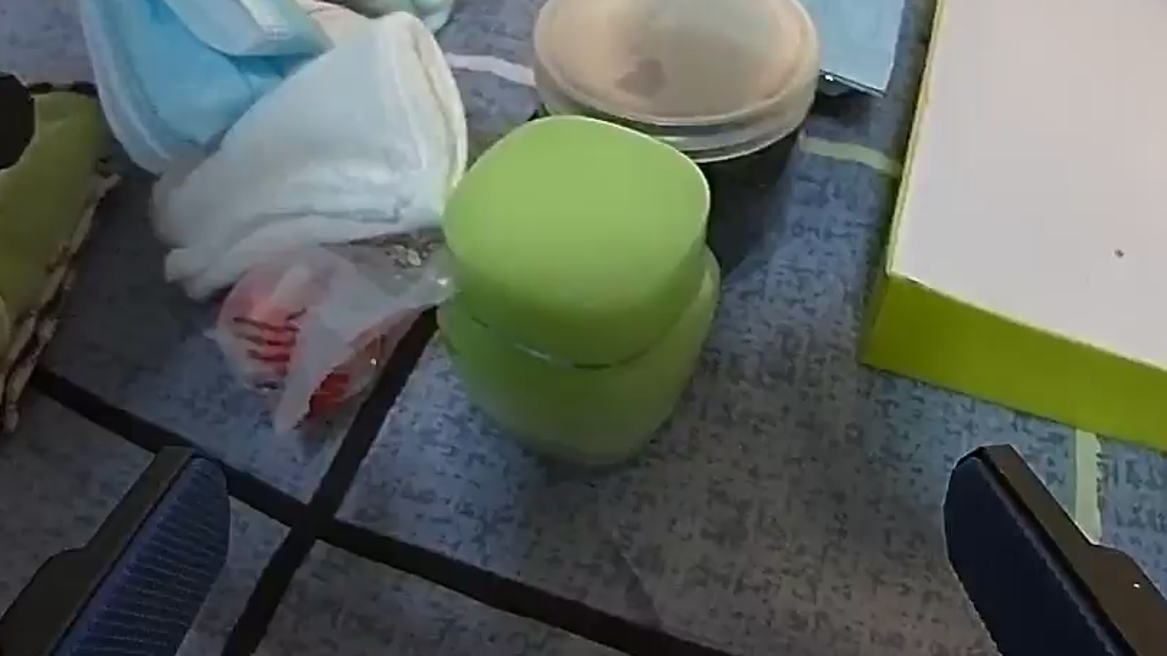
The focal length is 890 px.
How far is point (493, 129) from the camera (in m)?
0.27
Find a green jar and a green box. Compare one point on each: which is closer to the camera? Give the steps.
Green jar: pixel (587, 278), depth ≈ 15.8 cm
Green box: pixel (1131, 240), depth ≈ 23.4 cm
Comparison: 15.8 < 23.4
Closer to the camera: green jar
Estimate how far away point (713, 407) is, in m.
0.20
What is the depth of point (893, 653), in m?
0.16
